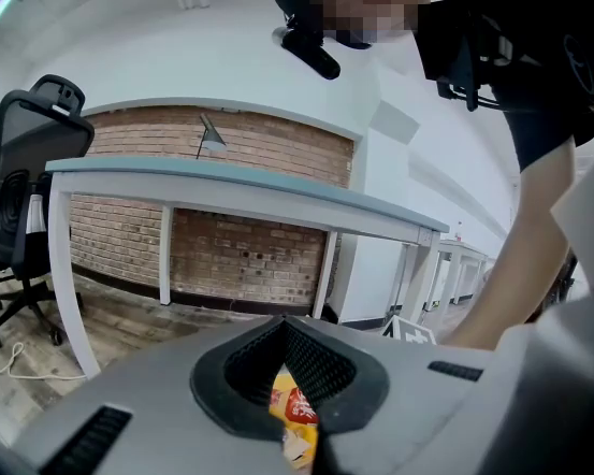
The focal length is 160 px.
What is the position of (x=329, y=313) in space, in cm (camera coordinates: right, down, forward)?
(25.1, 57.8, 117.1)

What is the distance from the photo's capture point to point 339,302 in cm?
108.2

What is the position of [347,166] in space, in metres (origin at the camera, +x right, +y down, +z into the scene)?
(0.389, -0.542, 1.159)

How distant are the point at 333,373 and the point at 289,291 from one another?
43.91 inches

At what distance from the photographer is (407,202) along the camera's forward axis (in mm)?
1345

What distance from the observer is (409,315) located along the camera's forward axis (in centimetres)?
45.8

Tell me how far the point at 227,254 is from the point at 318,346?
3.386 feet

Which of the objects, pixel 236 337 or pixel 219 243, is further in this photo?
pixel 219 243

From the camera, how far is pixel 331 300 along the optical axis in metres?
1.183

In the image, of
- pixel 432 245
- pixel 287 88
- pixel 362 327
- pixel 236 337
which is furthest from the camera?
pixel 362 327

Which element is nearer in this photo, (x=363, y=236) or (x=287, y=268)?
(x=363, y=236)

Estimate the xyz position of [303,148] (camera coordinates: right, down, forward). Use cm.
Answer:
(5.2, -62.5, 106.1)

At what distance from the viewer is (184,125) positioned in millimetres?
828

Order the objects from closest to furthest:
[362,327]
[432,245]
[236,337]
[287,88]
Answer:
[236,337]
[432,245]
[287,88]
[362,327]

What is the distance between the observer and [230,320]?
0.917 m

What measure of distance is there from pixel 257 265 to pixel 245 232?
9.31 inches

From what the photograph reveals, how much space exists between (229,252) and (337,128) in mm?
1127

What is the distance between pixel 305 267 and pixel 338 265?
0.250 meters

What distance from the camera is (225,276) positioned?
100.3 cm

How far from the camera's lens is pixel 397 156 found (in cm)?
104.4

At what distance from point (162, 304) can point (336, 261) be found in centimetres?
128.1

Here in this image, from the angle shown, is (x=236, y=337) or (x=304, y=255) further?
(x=304, y=255)

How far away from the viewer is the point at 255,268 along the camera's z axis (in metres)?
1.049
